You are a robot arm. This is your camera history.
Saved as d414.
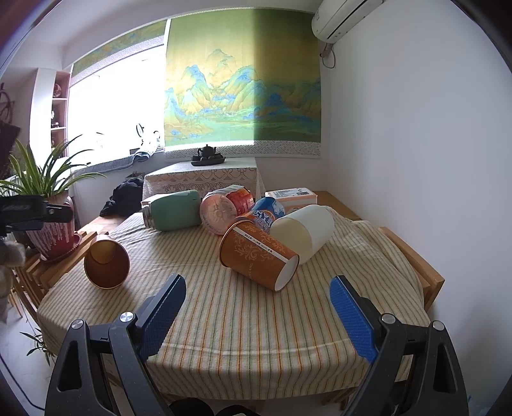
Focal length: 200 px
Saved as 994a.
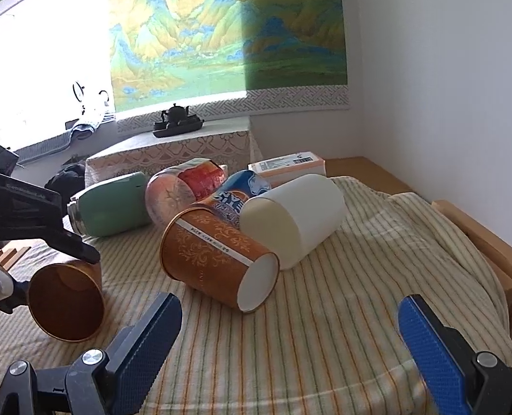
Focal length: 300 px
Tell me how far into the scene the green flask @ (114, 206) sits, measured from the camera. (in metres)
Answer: 0.377
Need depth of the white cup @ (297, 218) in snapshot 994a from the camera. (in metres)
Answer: 0.254
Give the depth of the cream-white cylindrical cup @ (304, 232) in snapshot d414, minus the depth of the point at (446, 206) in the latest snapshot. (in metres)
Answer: -0.151
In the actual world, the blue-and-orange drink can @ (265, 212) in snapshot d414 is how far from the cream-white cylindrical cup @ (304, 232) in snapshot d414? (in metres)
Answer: 0.091
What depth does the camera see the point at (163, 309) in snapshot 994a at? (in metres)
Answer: 0.095
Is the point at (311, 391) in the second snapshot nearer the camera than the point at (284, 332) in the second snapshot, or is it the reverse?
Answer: point at (311, 391) in the second snapshot
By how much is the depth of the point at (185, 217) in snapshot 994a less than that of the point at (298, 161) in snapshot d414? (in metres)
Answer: 1.510
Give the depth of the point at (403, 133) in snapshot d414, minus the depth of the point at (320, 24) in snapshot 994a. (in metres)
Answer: -0.792
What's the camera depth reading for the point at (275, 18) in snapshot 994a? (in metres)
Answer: 1.511
